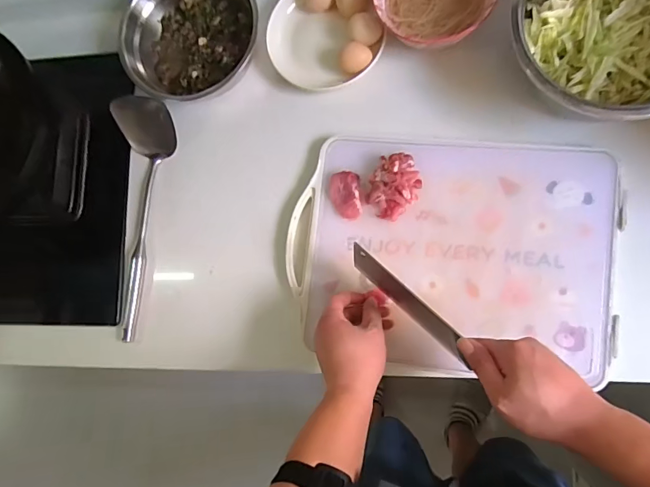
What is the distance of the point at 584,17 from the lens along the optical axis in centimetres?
50.0

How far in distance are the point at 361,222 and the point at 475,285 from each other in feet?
0.59

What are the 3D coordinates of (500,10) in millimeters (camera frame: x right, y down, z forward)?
(240, -314, 553)

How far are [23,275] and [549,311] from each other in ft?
3.19

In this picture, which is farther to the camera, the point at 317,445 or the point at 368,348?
the point at 368,348

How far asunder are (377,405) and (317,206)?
0.95 meters

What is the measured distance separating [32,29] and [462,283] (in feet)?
2.73

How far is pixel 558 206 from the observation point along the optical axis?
52.1 centimetres

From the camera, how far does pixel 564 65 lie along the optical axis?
1.705 feet

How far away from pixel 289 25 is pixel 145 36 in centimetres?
23.2

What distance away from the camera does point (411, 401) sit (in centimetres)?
135.2

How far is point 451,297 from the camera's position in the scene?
542 mm

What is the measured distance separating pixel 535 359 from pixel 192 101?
0.59 metres

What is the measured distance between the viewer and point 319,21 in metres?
0.64

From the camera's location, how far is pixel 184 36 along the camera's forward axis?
686 mm

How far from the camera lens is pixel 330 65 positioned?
0.63m

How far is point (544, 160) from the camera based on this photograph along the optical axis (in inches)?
20.96

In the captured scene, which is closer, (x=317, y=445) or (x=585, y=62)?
(x=317, y=445)

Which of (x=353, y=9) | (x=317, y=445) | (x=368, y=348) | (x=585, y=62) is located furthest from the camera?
(x=353, y=9)

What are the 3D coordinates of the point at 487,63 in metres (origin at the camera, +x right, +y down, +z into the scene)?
(0.235, -0.255, 0.581)

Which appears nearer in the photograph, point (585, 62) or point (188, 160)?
point (585, 62)

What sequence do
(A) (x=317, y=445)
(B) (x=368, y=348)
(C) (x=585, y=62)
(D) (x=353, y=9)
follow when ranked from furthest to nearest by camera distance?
(D) (x=353, y=9), (C) (x=585, y=62), (B) (x=368, y=348), (A) (x=317, y=445)

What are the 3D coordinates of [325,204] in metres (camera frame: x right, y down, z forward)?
(0.003, -0.055, 0.596)
